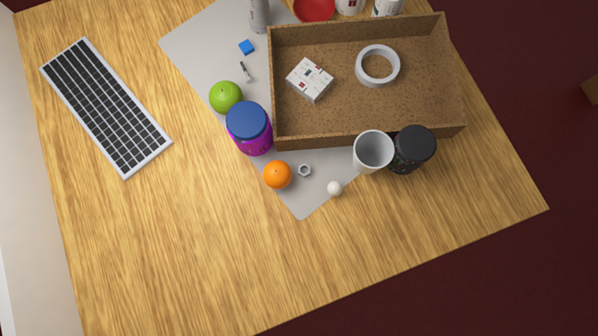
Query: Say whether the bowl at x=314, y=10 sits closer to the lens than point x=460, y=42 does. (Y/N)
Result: Y
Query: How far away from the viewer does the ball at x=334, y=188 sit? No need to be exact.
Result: around 686 millimetres
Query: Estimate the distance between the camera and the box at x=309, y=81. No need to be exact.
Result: around 745 millimetres
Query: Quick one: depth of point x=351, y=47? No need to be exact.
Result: around 794 millimetres
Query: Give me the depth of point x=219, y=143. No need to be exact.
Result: around 751 millimetres
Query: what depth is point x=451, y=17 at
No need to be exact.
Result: around 1712 millimetres
